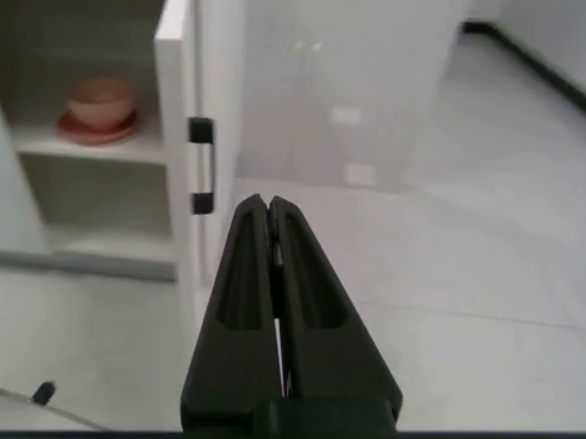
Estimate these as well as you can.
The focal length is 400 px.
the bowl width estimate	122 mm
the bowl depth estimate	823 mm
